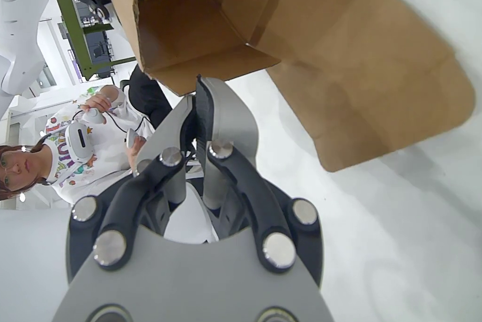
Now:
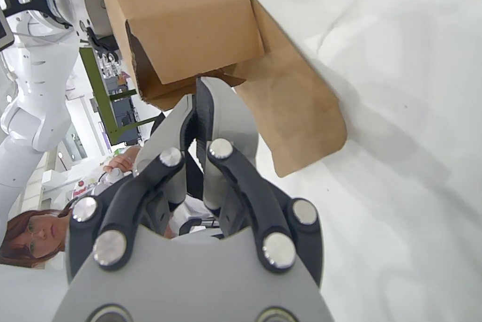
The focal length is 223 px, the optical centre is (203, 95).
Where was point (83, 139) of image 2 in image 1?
[51, 65]
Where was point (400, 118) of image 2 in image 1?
[435, 182]
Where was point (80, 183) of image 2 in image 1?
[53, 120]
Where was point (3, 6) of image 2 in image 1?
out of view
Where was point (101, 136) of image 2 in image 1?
[71, 64]
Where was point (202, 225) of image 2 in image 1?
hidden
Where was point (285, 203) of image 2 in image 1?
on the gripper
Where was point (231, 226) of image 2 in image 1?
on the gripper
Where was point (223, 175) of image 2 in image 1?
on the gripper
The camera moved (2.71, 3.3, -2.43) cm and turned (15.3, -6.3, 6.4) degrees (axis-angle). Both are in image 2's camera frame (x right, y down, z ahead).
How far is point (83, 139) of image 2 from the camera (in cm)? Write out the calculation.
In image 1: (51, 65)
Lens distortion: small
Without the rotation = (51, 65) rotated by (-15.3, 6.3, -6.4) degrees = (84, 140)
Disparity in x = 84 − 83 = 1 px, too small to triangulate
Depth ≈ 578.2 cm
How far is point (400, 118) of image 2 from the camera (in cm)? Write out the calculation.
In image 1: (435, 182)
Lens distortion: too large to triangulate
Depth ≈ 8.3 cm
